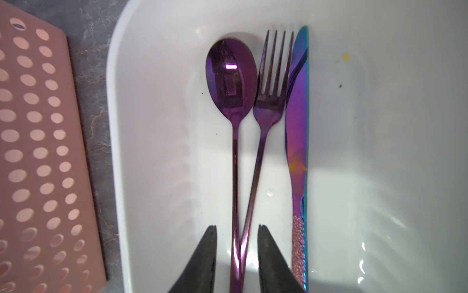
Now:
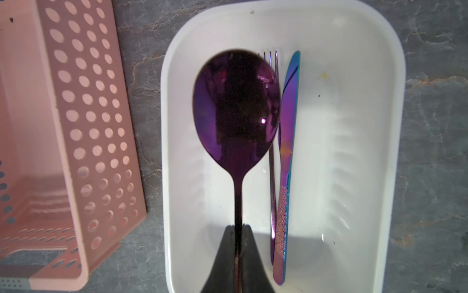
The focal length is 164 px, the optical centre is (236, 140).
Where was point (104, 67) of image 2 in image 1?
[48, 129]
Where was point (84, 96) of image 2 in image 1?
[10, 174]
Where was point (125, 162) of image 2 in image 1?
[75, 233]
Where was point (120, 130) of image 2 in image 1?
[69, 196]
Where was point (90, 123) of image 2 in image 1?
[17, 205]
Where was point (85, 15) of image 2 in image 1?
[21, 77]
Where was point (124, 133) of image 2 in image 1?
[76, 198]
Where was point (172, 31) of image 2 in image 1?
hidden
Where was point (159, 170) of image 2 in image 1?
[118, 235]
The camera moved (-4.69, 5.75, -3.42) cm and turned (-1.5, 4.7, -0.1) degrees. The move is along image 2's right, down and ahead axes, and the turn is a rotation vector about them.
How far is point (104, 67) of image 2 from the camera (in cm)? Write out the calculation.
Match in image 1: (48, 129)
Lens distortion: small
Without the rotation = (48, 129) rotated by (1.5, -4.7, 0.1) degrees = (13, 123)
Disparity in x = 13 - 104 = -91 px
Pixels from centre = 13 - 236 = -223 px
Depth = (focal length · move right - pixels from centre · move ahead) / disparity = (164 · (-4.69) - (-223) · (-3.42)) / (-91) = (-769.16 - 762.66) / (-91) = -1531.82 / (-91) = 16.8 cm
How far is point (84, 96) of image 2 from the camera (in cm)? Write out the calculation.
Match in image 1: (10, 174)
Lens distortion: small
Without the rotation = (10, 174) rotated by (1.5, -4.7, 0.1) degrees = (-33, 173)
Disparity in x = -33 - 84 = -117 px
Pixels from centre = -33 - 236 = -269 px
Depth = (focal length · move right - pixels from centre · move ahead) / disparity = (164 · (-4.69) - (-269) · (-3.42)) / (-117) = (-769.16 - 919.98) / (-117) = -1689.14 / (-117) = 14.4 cm
